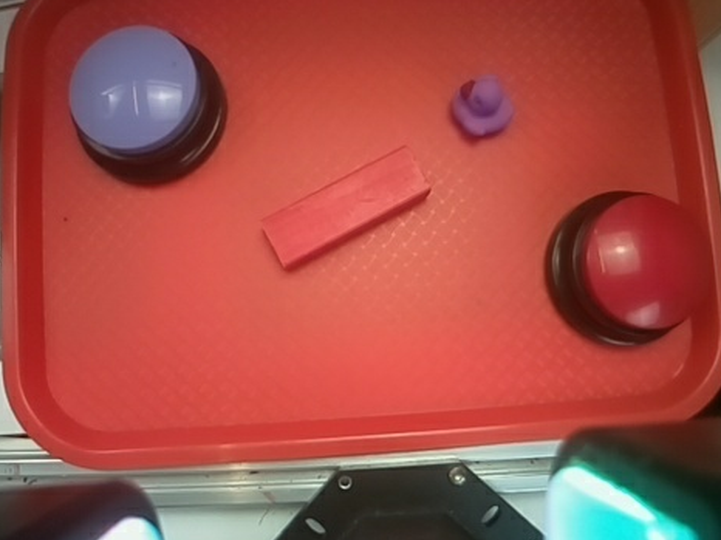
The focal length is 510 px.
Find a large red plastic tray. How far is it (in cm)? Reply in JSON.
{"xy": [355, 401], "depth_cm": 28.7}
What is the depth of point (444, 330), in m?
0.288
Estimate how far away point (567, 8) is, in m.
0.295
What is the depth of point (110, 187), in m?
0.289
